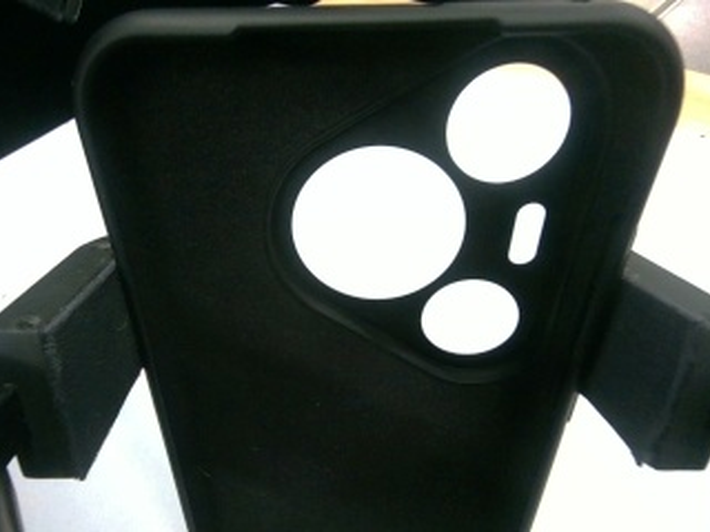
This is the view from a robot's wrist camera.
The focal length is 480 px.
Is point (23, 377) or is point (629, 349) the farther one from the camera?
Looking at point (23, 377) and point (629, 349), the one further back is point (629, 349).
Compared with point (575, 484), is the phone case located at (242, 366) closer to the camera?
Yes.
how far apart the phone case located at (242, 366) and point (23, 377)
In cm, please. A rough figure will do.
The real-world distance between the phone case located at (242, 366) and point (23, 377) is approximately 3 cm.
